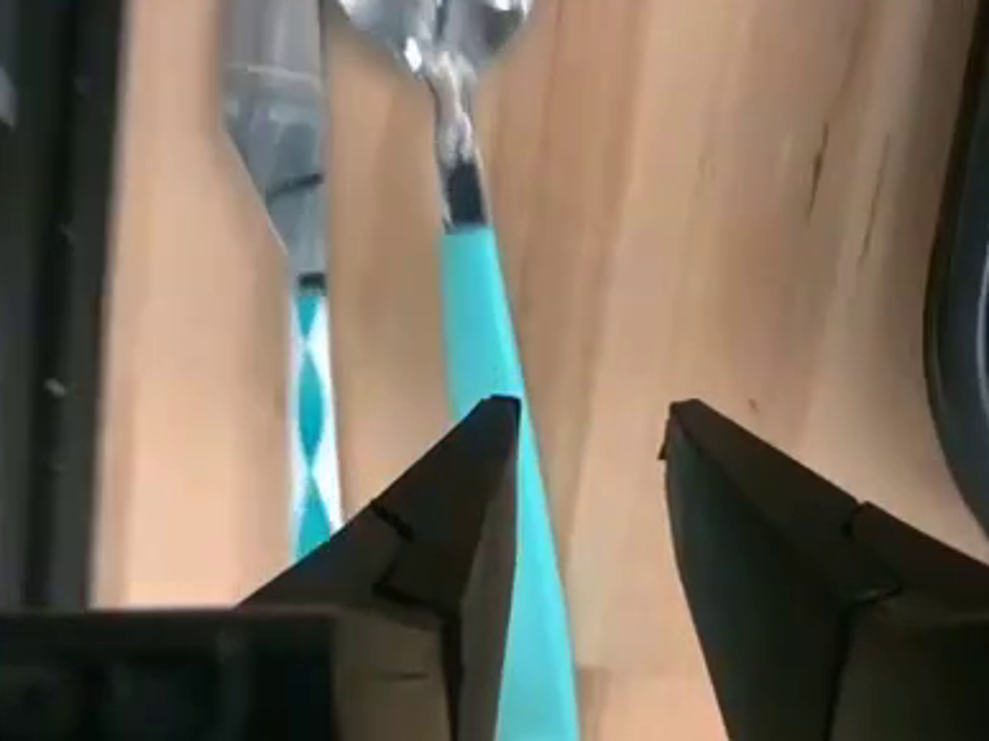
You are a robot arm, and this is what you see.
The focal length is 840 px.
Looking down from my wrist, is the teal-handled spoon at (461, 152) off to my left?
Yes.
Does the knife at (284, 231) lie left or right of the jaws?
left
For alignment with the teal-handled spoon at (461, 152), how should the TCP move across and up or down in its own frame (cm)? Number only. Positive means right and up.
[-2.4, +2.7]
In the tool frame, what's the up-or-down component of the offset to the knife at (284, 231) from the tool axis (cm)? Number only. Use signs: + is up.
+1.2
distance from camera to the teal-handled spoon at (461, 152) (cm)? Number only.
16.1
